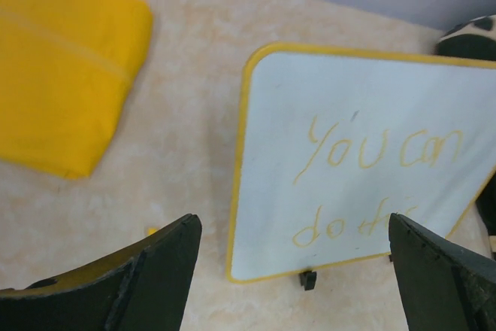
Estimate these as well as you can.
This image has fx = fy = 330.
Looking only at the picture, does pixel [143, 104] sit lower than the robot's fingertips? No.
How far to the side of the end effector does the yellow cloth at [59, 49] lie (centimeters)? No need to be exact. About 26 centimeters to the left.
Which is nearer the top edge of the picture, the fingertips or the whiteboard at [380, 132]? The whiteboard at [380, 132] is closer to the top edge than the fingertips.
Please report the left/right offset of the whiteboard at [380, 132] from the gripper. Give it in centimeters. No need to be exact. 8 centimeters to the right.
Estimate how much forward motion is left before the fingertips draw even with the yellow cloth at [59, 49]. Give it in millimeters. 262 millimeters forward.
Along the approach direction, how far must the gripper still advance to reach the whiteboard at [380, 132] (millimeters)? About 155 millimeters along the axis.
